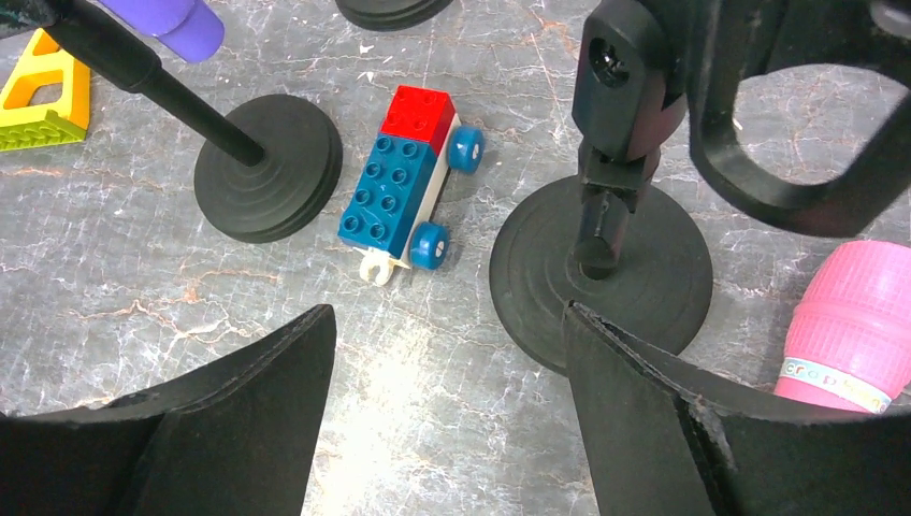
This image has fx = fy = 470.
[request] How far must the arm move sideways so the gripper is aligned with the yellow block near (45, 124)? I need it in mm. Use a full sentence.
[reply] Lining my fingers up with the yellow block near (45, 124) takes a sideways move of 324 millimetres left.
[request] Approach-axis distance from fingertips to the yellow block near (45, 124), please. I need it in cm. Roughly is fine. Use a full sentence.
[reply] The gripper's remaining advance to be level with the yellow block near (45, 124) is 23 centimetres.
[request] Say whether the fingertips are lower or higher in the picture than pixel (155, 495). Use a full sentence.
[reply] The fingertips are higher in the picture.
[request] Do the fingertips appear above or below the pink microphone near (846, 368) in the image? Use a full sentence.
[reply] In the image, the fingertips are above the pink microphone near (846, 368).
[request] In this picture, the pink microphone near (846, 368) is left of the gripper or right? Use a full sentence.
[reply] For alignment with the pink microphone near (846, 368), the direction of travel is right.
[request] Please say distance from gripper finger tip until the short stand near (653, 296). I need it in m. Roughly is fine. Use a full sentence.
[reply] Distance from the claw tips to the short stand near (653, 296) is estimated at 0.13 metres.
